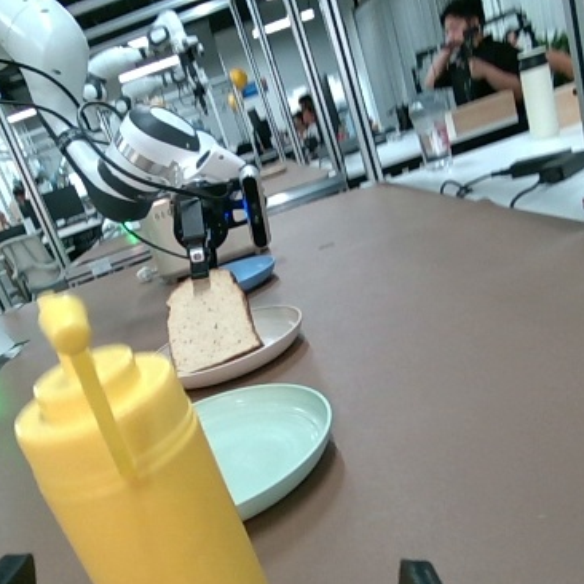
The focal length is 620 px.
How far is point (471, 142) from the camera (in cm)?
236.9
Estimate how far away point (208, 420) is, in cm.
55.5
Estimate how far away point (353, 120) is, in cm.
178.7
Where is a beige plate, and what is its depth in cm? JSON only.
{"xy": [276, 342], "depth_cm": 67.0}
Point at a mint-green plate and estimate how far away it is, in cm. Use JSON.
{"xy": [267, 434], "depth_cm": 50.2}
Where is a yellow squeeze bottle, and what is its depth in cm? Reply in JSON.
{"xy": [160, 548], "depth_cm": 21.9}
